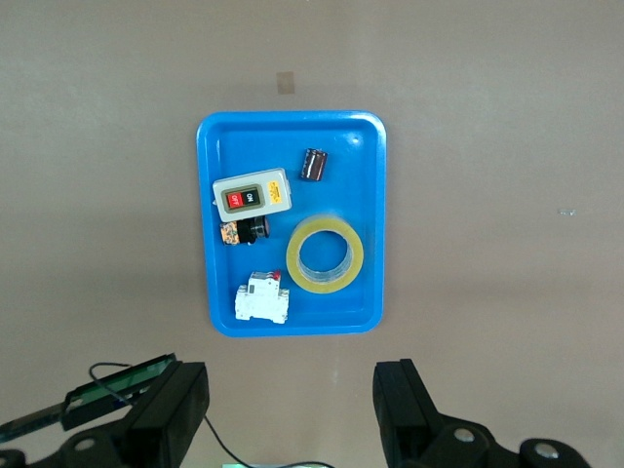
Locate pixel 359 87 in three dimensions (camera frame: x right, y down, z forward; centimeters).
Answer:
(6.3, -21.6, 53.8)

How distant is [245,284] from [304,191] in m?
0.173

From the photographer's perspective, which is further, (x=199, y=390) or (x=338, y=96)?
(x=338, y=96)

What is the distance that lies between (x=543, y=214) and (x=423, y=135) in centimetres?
23.2

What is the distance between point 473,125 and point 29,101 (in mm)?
635

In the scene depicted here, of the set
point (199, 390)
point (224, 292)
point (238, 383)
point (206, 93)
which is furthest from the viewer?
point (238, 383)

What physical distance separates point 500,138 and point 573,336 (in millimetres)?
365

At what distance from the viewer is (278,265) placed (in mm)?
592

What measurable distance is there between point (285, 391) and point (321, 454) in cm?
14.5

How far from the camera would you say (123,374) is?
429 millimetres

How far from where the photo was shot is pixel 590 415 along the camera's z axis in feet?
2.218

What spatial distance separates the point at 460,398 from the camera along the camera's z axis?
658 millimetres

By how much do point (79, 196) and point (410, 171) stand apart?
495 millimetres

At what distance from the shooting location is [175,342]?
0.613 m

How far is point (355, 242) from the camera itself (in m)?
0.538

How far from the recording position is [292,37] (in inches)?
20.48

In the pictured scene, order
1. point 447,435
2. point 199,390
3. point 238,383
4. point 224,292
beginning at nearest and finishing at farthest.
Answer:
point 447,435 < point 199,390 < point 224,292 < point 238,383

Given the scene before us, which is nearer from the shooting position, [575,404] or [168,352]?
[168,352]

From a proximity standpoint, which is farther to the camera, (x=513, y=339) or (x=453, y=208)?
(x=513, y=339)

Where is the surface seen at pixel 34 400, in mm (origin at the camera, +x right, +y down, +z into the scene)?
(-468, 270, 625)

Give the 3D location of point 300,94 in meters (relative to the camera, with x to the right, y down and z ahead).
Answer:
(-0.020, -0.205, 0.537)

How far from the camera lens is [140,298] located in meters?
0.594

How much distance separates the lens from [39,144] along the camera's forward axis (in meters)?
0.537
